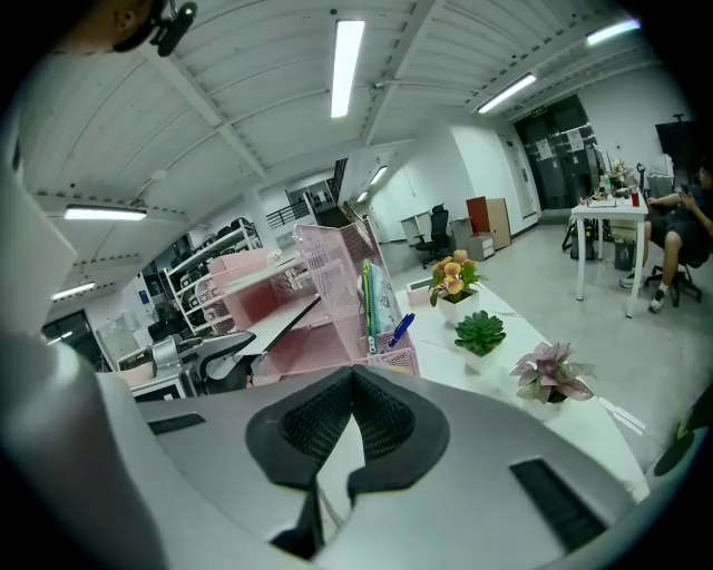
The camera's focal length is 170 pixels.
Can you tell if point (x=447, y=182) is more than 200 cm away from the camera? Yep.
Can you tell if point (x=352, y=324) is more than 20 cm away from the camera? Yep.
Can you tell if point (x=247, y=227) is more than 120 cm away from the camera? Yep.
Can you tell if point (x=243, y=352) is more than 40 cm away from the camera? Nope.
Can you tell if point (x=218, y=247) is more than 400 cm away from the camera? Nope.
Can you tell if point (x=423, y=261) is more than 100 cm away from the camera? Yep.
